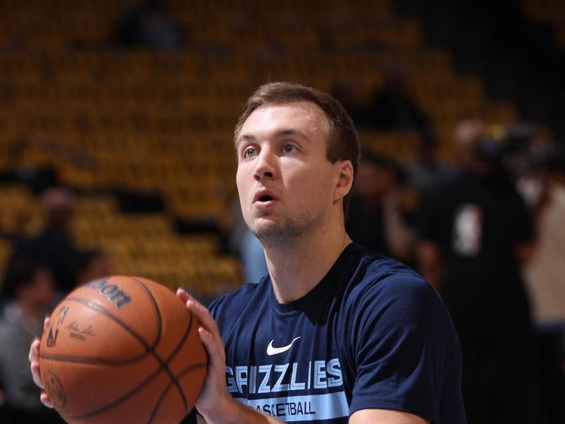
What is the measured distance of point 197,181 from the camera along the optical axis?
22.1 m

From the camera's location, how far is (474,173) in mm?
13031

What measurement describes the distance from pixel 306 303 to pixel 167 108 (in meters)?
17.7

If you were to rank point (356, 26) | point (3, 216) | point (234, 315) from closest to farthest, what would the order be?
point (234, 315) → point (3, 216) → point (356, 26)

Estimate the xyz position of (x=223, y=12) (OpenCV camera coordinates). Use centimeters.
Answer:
(-79, -266, 2714)

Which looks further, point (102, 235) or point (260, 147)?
point (102, 235)

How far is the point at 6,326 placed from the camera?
40.5 feet

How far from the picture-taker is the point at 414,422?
5.10 metres

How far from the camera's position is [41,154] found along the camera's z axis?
21.2m

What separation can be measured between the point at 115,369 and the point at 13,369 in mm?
6877

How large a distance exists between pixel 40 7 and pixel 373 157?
12.6 metres

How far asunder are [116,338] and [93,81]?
18.3 metres

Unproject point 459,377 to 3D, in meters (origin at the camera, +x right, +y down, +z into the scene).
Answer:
(0.50, 0.47, 5.77)

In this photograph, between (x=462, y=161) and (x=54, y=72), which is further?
(x=54, y=72)

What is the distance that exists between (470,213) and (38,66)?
11.1m

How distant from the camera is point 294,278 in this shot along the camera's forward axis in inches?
237

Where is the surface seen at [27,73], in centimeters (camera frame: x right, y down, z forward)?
(-287, -156, 2286)

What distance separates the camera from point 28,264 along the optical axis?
42.7 feet

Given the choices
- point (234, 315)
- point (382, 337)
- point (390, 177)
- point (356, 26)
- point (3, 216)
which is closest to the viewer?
point (382, 337)

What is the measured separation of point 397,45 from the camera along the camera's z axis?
28187mm

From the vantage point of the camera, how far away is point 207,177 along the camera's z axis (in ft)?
73.0

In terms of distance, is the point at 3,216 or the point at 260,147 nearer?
the point at 260,147

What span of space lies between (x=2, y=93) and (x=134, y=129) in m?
1.54
